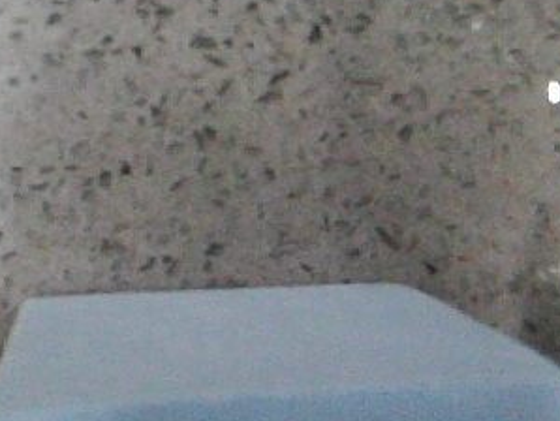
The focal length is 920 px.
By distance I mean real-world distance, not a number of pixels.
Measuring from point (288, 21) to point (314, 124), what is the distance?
0.66 inches

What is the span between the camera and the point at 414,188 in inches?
5.92

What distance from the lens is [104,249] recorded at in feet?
0.463

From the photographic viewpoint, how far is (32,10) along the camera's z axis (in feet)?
0.446

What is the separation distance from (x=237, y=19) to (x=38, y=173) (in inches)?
1.52

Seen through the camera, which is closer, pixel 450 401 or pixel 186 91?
pixel 450 401

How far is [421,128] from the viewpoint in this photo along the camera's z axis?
0.491 ft

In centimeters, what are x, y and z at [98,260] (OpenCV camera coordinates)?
(-2.8, 0.8, 14.1)

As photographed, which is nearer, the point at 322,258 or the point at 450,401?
the point at 450,401

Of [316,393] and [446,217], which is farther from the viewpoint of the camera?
[446,217]

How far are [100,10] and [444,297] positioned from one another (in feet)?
0.234

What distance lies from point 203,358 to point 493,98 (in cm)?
7.5

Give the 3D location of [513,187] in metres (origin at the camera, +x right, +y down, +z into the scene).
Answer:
(0.038, -0.004, 0.154)

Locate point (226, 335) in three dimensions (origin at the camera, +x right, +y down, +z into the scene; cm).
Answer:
(-0.6, 1.5, 11.0)

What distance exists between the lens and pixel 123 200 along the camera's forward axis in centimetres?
14.1

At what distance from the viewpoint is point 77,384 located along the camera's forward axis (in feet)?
0.297

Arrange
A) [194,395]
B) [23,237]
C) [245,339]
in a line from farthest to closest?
[23,237] > [245,339] > [194,395]

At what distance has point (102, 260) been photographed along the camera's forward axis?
0.463ft

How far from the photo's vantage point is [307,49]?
145 mm

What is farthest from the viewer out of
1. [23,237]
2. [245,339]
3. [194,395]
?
[23,237]

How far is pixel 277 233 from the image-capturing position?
14.6 cm

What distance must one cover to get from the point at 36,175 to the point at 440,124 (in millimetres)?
64

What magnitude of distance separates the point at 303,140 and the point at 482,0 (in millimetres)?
37
